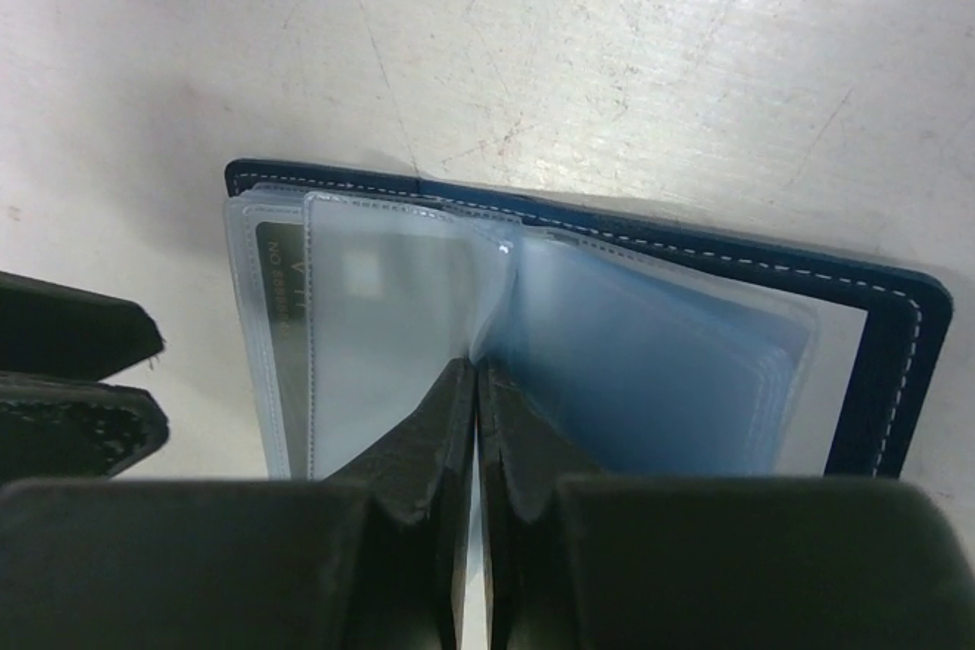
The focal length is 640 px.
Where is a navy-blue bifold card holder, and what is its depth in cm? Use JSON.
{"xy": [712, 353], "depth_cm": 11.6}
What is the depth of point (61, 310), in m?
0.143
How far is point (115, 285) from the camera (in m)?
0.230
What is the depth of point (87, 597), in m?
0.030
